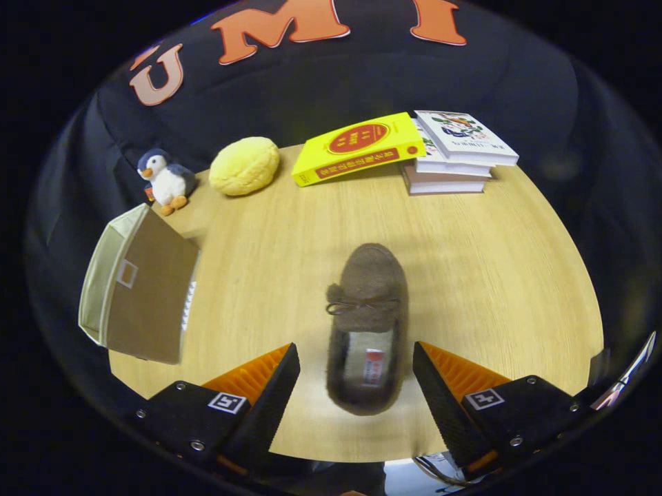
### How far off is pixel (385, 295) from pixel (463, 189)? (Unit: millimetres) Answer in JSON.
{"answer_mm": 307}

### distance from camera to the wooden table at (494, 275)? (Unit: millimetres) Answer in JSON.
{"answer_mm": 262}

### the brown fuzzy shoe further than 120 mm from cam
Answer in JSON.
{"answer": true}

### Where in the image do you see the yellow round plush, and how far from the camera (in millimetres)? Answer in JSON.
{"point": [245, 165], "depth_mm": 417}

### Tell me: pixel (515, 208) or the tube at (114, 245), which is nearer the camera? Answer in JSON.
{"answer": null}

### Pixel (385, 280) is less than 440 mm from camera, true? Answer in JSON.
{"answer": true}

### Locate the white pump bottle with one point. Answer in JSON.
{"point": null}

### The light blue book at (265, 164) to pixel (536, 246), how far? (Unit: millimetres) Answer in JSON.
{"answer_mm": null}

